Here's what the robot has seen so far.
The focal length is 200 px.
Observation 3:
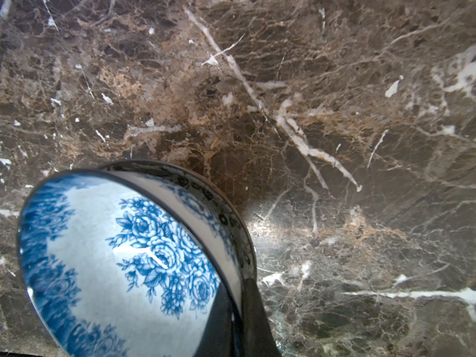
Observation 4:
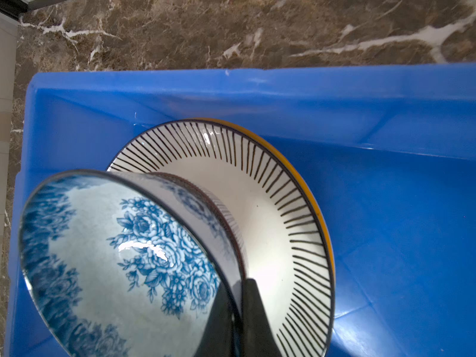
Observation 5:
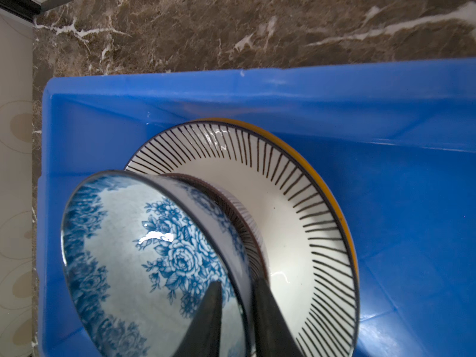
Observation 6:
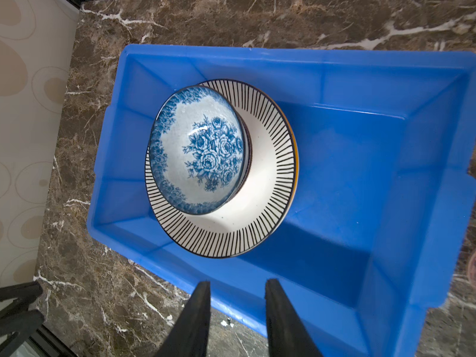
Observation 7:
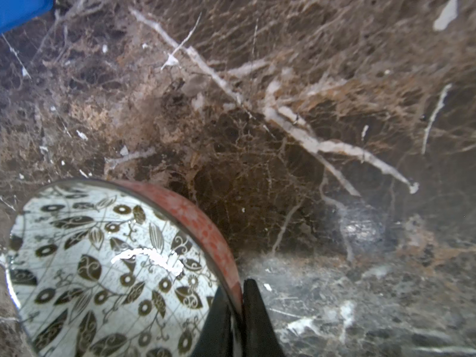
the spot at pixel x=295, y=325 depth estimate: 12.9 cm
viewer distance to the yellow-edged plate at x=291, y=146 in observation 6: 21.0 cm
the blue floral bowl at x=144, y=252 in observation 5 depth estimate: 13.2 cm
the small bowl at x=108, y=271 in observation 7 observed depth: 12.7 cm
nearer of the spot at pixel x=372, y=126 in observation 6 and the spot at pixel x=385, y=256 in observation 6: the spot at pixel x=385, y=256 in observation 6
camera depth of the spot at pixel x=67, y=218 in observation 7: 10.0 cm
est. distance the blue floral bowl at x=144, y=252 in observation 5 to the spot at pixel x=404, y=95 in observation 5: 15.2 cm
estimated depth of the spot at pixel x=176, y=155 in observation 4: 16.5 cm
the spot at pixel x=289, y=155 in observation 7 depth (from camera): 10.7 cm
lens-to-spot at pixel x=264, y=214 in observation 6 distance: 23.7 cm
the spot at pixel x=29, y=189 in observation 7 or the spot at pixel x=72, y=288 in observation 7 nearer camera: the spot at pixel x=72, y=288 in observation 7
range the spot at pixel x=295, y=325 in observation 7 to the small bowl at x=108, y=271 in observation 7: 12.4 cm
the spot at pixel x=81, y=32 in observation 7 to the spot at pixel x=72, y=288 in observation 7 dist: 14.4 cm
